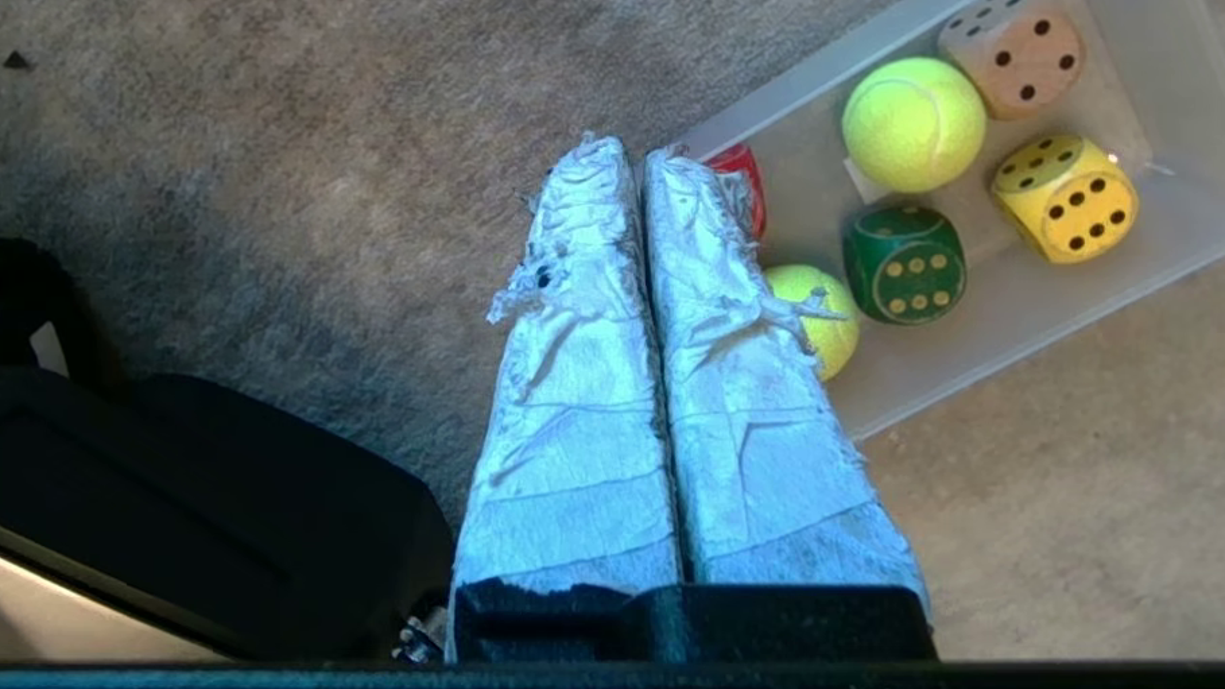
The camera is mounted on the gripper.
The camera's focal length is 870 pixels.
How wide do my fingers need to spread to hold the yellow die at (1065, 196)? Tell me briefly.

Best guess: 5.2 centimeters.

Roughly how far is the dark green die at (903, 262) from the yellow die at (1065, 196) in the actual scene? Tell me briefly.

About 8.2 centimeters.

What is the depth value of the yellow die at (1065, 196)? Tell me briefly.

Somewhere near 41.7 centimeters.

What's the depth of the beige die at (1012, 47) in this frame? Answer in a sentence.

Its depth is about 39.2 centimeters.

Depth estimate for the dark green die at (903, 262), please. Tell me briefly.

Roughly 42.9 centimeters.

